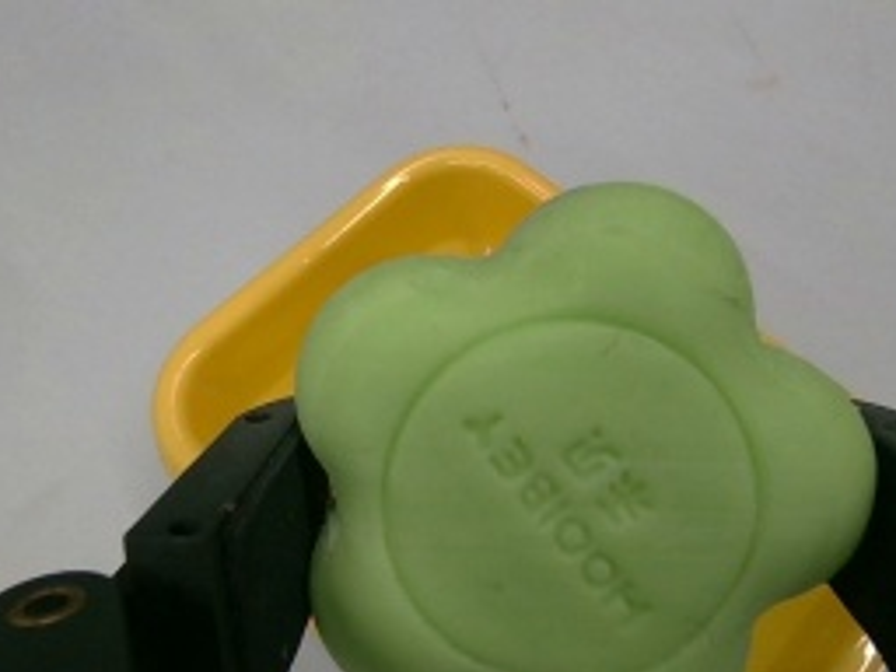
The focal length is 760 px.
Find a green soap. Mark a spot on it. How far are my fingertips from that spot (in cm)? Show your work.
Where the fingertips would meet: pixel (566, 464), depth ~ 11.2 cm
Green soap: pixel (596, 463), depth ~ 7.3 cm
Ahead = object depth - fingertip depth = 7.3 - 11.2 = -3.9 cm
Right of the fingertips ~ 0.0 cm
Down from the fingertips ~ -0.2 cm
Distance = sqrt(ahead**2 + right**2 + down**2) = sqrt((-3.9)**2 + 0.0**2 + (-0.2)**2) = 3.9 cm
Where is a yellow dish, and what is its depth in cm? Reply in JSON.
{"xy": [453, 201], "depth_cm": 16.6}
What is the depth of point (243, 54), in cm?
22.7
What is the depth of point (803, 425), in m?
0.076
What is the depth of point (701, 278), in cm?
7.4
